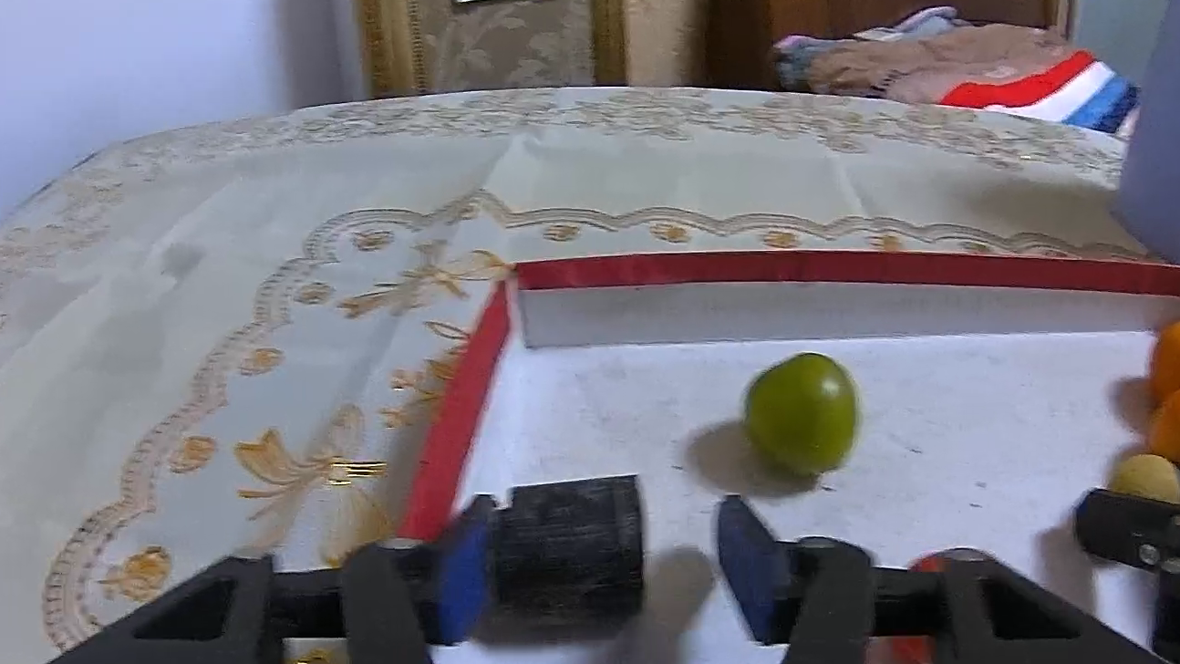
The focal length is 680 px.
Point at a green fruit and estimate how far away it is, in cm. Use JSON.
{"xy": [800, 413], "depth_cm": 18.0}
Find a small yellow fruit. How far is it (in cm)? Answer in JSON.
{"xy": [1144, 474], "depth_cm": 15.4}
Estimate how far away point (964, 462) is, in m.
0.193
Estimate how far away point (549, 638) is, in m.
0.153
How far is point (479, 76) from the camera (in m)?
0.858
